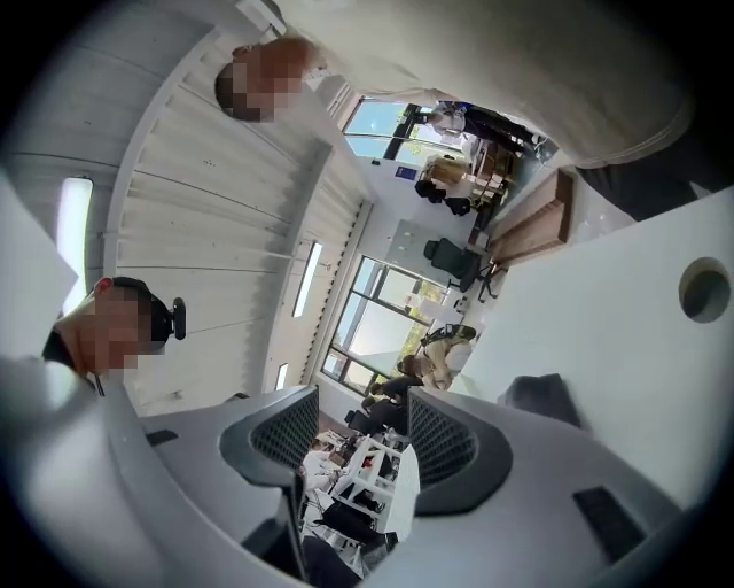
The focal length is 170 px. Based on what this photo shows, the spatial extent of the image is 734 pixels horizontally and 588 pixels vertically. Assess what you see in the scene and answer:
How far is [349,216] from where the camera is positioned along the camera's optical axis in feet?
11.375

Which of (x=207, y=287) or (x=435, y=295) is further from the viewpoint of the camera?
(x=435, y=295)

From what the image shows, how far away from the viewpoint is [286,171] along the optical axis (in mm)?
1709

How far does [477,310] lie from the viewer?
238.7 cm

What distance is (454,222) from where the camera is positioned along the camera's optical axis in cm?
303.2

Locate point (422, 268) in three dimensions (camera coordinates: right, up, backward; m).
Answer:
(1.074, 0.625, -3.010)

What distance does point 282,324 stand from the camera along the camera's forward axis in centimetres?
296.5

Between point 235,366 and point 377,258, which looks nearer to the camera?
point 235,366

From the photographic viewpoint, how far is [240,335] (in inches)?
83.98

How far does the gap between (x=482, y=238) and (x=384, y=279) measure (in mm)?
2243

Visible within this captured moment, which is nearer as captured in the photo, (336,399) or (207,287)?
(207,287)

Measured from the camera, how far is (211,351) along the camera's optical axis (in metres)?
1.739

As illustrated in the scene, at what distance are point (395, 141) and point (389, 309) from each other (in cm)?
409.0

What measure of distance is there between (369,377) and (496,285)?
3.476 meters

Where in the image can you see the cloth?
(540, 396)

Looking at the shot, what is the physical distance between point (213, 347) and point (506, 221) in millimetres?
4274

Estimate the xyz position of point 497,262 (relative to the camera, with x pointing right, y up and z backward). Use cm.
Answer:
(196.9, 59.3, -214.5)

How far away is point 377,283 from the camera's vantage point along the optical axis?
13.288 feet
